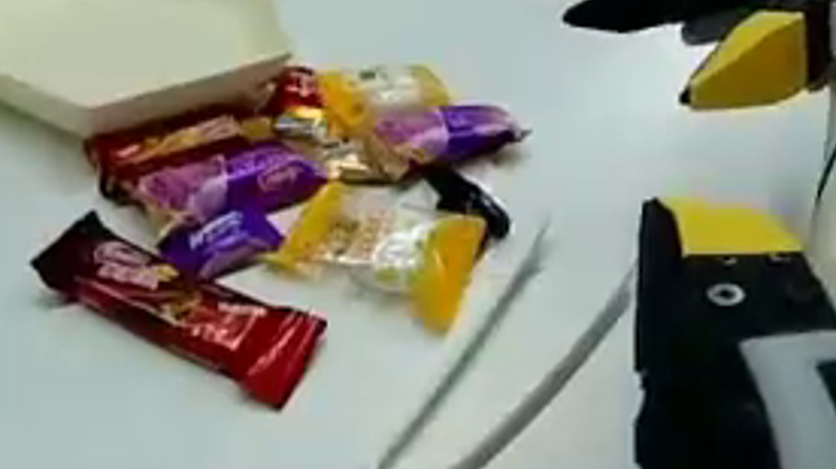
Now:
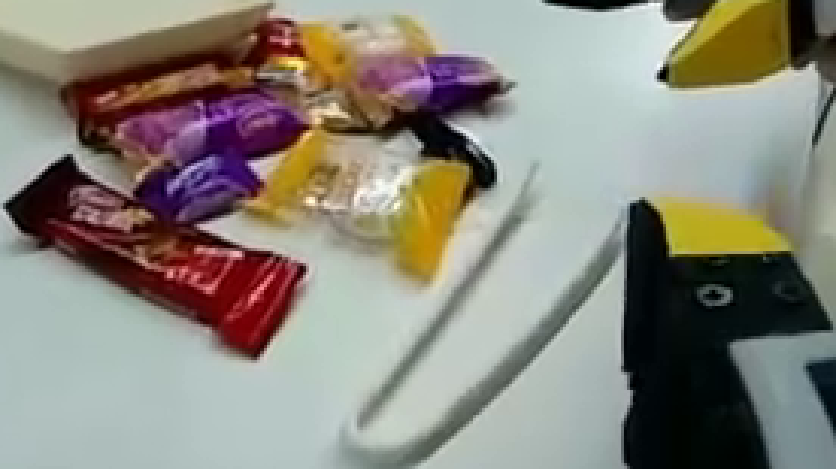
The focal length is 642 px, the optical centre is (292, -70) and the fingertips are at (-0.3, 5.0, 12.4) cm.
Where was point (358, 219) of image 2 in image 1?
[377, 273]
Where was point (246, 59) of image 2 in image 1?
[265, 108]
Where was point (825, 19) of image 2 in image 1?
out of view
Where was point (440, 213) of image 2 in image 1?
[456, 266]
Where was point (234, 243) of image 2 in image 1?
[256, 299]
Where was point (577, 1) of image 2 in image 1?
[598, 23]
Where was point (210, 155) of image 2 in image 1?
[231, 210]
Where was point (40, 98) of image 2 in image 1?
[63, 150]
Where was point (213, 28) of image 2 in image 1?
[232, 80]
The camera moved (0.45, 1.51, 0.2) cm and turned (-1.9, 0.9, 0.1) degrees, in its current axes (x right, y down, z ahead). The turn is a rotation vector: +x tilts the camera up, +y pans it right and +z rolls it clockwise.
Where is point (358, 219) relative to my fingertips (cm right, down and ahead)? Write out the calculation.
Match in image 1: (377, 273)
Lens distortion: too large to triangulate
Depth by eye ≈ 20.2 cm
Right of the camera ≈ 2.3 cm
Down from the camera ≈ 9.8 cm
From the fingertips = (right, down, depth) − fingertips = (2.3, 9.8, 20.2) − (-0.3, 5.0, 12.4) = (2.6, 4.8, 7.8) cm
Between the fingers? no
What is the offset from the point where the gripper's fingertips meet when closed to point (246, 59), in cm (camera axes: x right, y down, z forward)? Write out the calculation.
Match in image 1: (265, 108)
Lens distortion: too large to triangulate
Depth by eye ≈ 30.9 cm
Right of the camera = (x − centre x) × depth / focal length = (246 − 292) × 30.9 / 642 = -2.2 cm
Down from the camera = (y − centre y) × depth / focal length = (59 − (-70)) × 30.9 / 642 = 6.2 cm
From the fingertips = (right, down, depth) − fingertips = (-2.2, 6.2, 30.9) − (-0.3, 5.0, 12.4) = (-1.9, 1.2, 18.5) cm
Between the fingers? no
